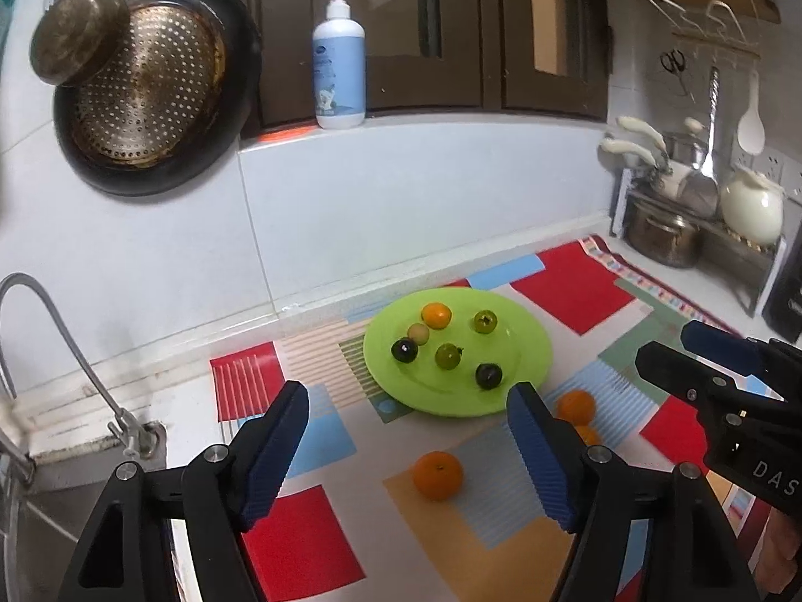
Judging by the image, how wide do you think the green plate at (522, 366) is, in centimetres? Somewhere near 21 centimetres.
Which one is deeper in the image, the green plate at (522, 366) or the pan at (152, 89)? The green plate sits farther back.
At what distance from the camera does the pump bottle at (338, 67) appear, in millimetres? Its depth is about 290 millimetres.
